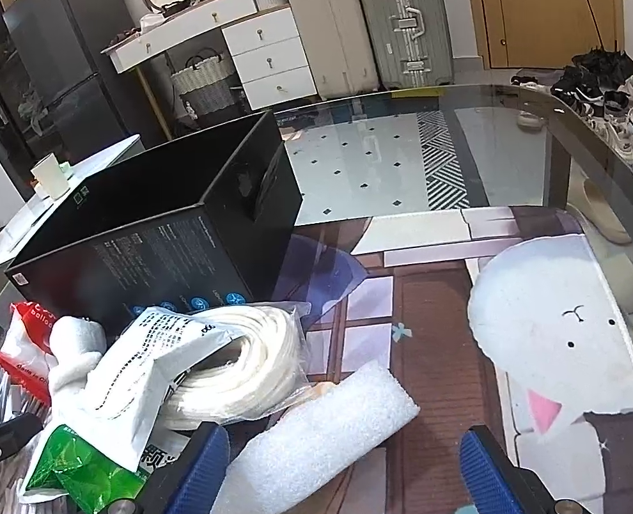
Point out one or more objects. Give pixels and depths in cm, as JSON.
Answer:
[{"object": "white foam block", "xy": [327, 443], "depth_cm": 10.6}]

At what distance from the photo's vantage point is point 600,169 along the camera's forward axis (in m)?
0.251

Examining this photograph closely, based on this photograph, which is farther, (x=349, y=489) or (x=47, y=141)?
(x=47, y=141)

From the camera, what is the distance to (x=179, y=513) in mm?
66

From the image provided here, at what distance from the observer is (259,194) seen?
0.687 feet

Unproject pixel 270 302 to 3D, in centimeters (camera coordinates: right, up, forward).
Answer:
(-2.5, -2.4, 20.8)

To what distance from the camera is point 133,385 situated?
0.149 m

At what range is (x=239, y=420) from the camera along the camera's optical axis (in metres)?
0.142

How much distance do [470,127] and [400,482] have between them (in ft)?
1.371

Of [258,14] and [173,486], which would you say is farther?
[258,14]

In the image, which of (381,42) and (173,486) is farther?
(381,42)

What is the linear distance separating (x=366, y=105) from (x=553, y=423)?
0.439 metres

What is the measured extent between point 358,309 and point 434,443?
7.8 centimetres

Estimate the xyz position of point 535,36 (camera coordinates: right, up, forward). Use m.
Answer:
(1.156, 1.309, 1.698)

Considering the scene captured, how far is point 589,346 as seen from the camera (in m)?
0.135

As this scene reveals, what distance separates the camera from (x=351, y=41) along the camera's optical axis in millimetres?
1574

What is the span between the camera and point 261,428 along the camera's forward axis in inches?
5.88

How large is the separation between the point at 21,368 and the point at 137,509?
167 mm
